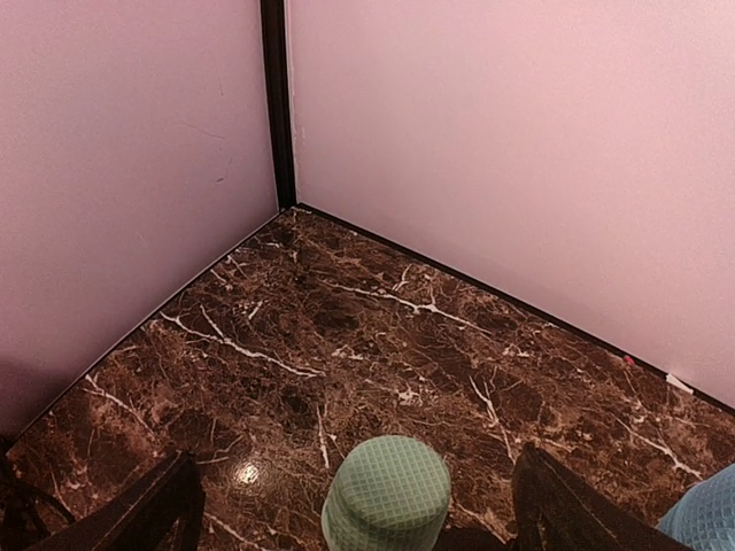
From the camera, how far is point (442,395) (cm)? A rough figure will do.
50 cm
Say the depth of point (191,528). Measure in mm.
82 mm
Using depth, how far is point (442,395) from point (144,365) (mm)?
428 mm
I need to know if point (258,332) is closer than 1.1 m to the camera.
yep
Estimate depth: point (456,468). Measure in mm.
429 mm
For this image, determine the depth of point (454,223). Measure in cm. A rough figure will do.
64 cm
